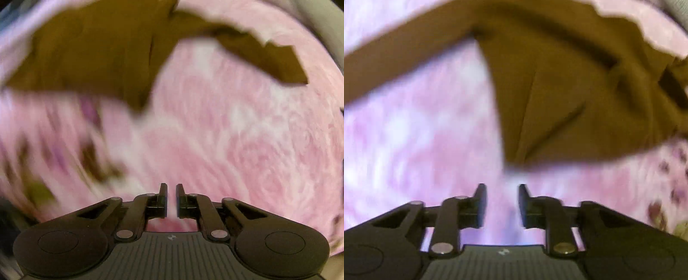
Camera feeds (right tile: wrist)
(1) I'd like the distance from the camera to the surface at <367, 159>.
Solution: 16.7 centimeters
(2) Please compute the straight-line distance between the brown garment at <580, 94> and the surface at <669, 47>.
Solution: 51.7 centimeters
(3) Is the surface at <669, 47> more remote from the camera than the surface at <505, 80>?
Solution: yes
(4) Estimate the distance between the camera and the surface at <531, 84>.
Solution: 24.7 centimeters
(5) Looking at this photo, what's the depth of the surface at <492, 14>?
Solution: 29.3 centimeters
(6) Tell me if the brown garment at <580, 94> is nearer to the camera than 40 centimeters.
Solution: yes
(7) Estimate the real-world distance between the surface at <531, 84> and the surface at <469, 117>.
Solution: 8.7 centimeters
